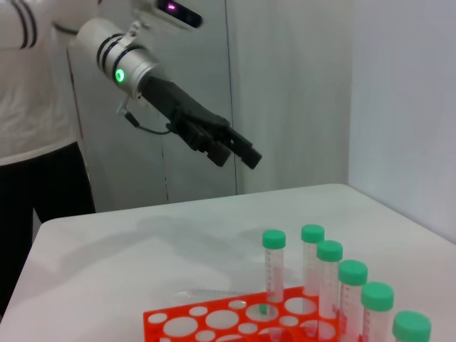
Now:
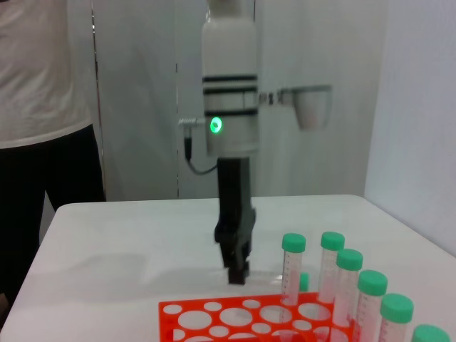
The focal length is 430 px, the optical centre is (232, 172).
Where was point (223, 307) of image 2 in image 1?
[209, 311]
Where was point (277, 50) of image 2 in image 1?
[252, 45]
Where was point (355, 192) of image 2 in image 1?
[340, 180]
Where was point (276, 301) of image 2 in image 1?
[262, 299]
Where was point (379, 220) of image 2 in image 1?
[364, 207]
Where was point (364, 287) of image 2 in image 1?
[344, 278]
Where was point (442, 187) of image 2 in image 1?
[421, 168]
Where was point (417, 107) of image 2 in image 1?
[391, 91]
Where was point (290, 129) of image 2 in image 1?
[272, 123]
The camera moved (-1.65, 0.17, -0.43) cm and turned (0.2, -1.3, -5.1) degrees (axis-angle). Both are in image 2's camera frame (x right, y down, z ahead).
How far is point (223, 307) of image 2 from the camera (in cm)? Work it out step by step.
Same point in image 1: (209, 311)
Lens distortion: small
Corrected for the turn = (209, 311) rotated by (-0.2, 1.3, 5.1) degrees = (206, 310)
Shift in x = 206 − 223 = -17 px
Pixels from centre = 206 − 232 = -26 px
Depth = (focal length × move right − pixels from centre × move ahead) / shift = (430 × (-1.65) − (-26) × (-0.43)) / (-17) = (-709.5 − 11.18) / (-17) = -720.68 / (-17) = 42.4 cm
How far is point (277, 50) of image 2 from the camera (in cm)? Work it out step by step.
Same point in image 1: (252, 45)
Lens distortion: small
Corrected for the turn = (252, 45) rotated by (-0.2, 1.3, 5.1) degrees = (273, 49)
Shift in x = 273 − 277 = -4 px, too small to triangulate
Estimated depth ≈ 176.1 cm
